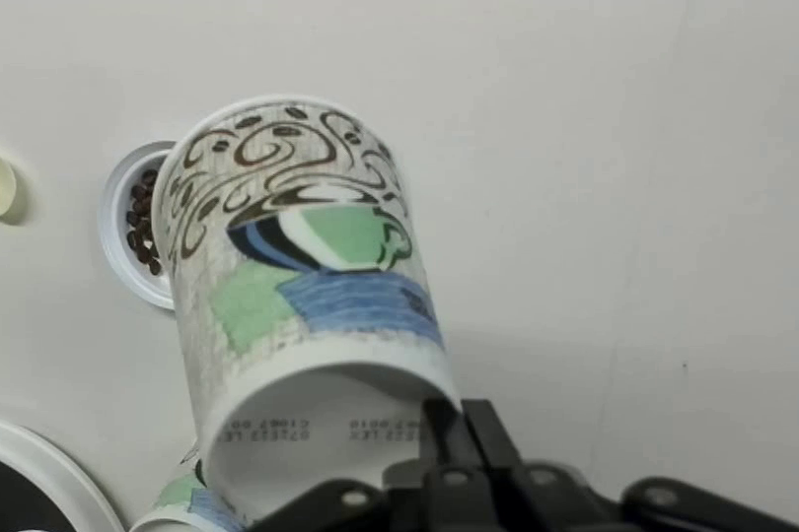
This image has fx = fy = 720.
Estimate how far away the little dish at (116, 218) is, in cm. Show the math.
True size ≈ 8.2 cm
Edges: (135, 294), (136, 149)
Apparent size = √((136 - 135)² + (294 - 149)²) = 145 px
Depth = focal length · true size / apparent size = 720 · 8.2 / 145 = 40.7 cm
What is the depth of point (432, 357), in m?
0.165
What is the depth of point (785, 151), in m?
0.338
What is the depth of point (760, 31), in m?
0.328
